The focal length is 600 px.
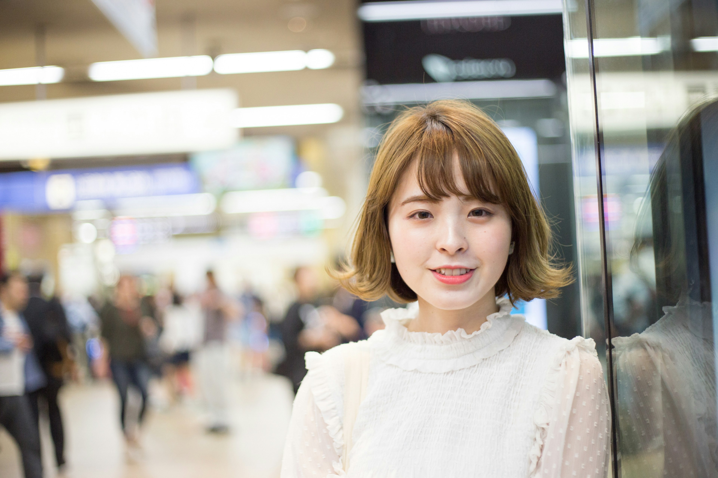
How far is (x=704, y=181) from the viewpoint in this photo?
0.92 meters

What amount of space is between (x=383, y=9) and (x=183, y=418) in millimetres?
6639

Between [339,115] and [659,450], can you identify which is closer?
[659,450]

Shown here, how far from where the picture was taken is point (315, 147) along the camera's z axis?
8.38 m

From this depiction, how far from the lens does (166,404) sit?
9461 mm

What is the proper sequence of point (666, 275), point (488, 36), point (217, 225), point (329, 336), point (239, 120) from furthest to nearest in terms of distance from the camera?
point (217, 225), point (239, 120), point (329, 336), point (488, 36), point (666, 275)

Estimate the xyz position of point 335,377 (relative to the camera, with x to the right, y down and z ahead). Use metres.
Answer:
(-0.04, 0.26, 1.14)

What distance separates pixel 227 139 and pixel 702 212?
134 inches

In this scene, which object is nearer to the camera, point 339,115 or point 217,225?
point 339,115

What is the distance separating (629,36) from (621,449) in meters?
0.73

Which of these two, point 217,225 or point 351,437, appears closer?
point 351,437

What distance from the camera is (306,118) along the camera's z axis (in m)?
7.40

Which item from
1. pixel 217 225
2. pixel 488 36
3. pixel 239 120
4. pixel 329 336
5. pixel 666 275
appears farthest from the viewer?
pixel 217 225

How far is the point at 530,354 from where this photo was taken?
3.49 ft

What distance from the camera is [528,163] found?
3410 millimetres

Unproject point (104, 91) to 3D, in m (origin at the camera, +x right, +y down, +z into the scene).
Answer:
(-2.61, -1.51, 6.10)

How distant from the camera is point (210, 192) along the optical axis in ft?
20.5

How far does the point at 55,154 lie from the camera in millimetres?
3705

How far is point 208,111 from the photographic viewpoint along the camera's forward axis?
4012 millimetres

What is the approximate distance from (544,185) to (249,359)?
982 centimetres

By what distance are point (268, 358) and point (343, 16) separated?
943cm

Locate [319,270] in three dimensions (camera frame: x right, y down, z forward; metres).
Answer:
(-1.09, 0.87, 16.34)

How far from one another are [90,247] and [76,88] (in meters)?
10.3
